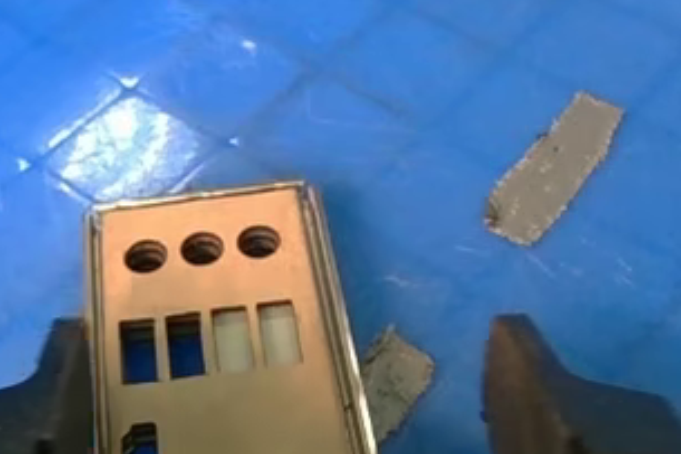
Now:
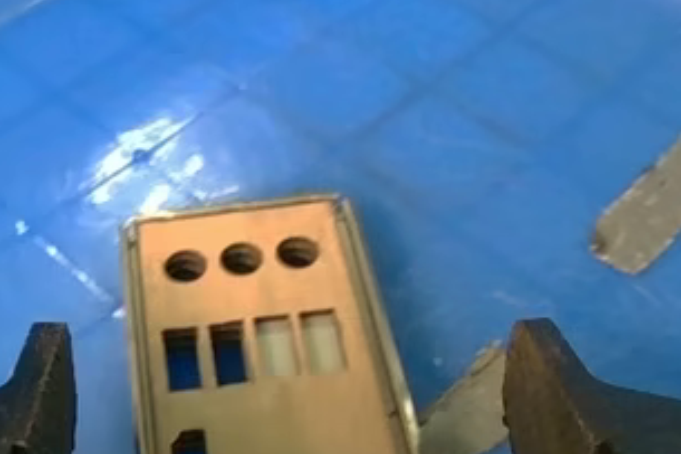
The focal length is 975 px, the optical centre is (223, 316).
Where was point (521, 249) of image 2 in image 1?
[415, 228]
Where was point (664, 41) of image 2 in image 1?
[556, 1]
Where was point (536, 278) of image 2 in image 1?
[431, 257]
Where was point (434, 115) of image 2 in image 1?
[326, 96]
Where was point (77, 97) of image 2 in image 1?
out of view
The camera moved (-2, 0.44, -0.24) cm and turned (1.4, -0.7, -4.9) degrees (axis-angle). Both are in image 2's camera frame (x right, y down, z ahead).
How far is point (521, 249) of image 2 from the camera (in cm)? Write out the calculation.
In image 1: (415, 228)
Lens distortion: small
Without the rotation = (415, 228) rotated by (-1.4, 0.7, 4.9) degrees = (433, 269)
Shift in x = 433 - 521 = -88 px
Pixels from centre = 433 - 223 = 210 px
Depth = (focal length · move right - pixels from centre · move ahead) / shift = (975 · (-2) - 210 · (-0.24)) / (-88) = (-1950 - (-50.4)) / (-88) = -1899.6 / (-88) = 21.6 cm
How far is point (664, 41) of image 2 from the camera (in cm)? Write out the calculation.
In image 1: (556, 1)
Lens distortion: small
Without the rotation = (556, 1) rotated by (-1.4, 0.7, 4.9) degrees = (592, 56)
Shift in x = 592 - 664 = -72 px
Pixels from centre = 592 - 223 = 369 px
Depth = (focal length · move right - pixels from centre · move ahead) / shift = (975 · (-2) - 369 · (-0.24)) / (-72) = (-1950 - (-88.56)) / (-72) = -1861.44 / (-72) = 25.9 cm
